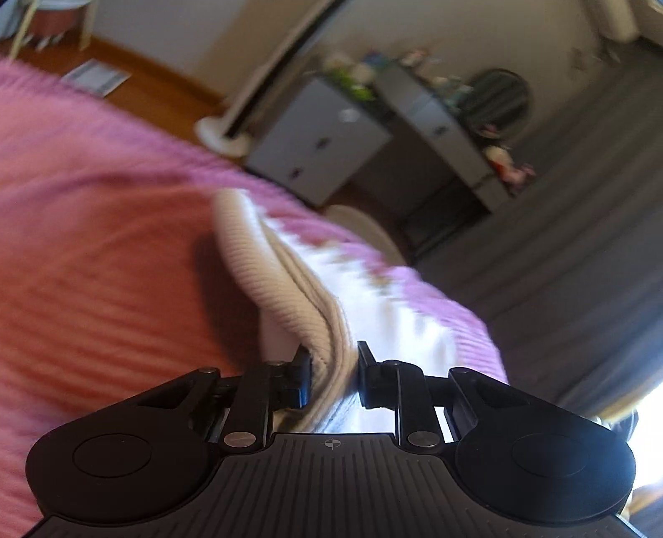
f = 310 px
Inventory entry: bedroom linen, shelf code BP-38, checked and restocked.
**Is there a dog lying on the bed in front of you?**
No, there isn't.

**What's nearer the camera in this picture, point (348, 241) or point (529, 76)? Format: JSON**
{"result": "point (348, 241)"}

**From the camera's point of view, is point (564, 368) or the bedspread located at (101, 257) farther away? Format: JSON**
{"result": "point (564, 368)"}

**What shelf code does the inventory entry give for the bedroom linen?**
BP-38

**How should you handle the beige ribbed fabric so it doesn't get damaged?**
Grip gently and avoid snagging it.

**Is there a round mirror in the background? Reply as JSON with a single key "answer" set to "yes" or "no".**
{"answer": "yes"}

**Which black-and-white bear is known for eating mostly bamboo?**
The giant panda.

